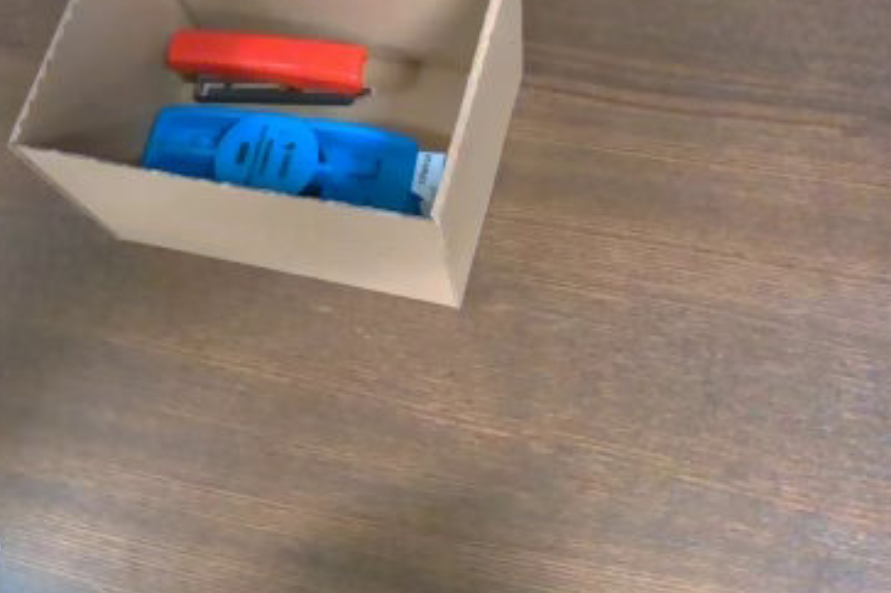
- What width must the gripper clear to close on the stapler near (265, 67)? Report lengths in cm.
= 3.3
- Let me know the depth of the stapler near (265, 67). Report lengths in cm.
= 40.2
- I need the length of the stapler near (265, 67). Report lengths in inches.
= 4.0
